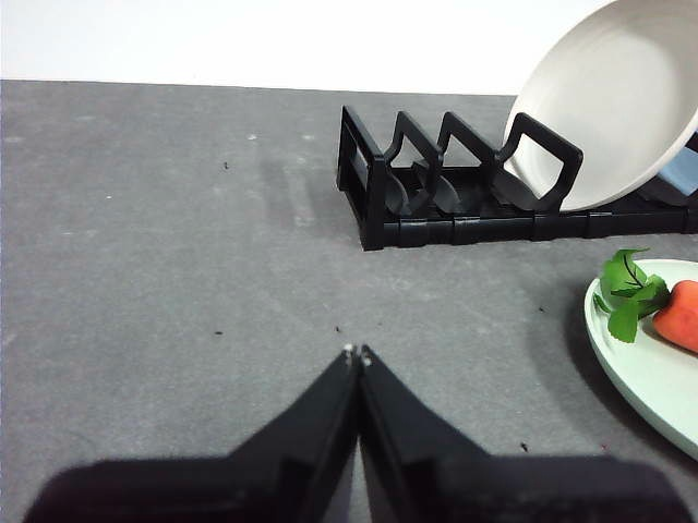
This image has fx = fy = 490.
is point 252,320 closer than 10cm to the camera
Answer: no
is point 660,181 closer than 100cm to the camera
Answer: yes
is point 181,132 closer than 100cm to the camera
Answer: yes
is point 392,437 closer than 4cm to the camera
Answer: no
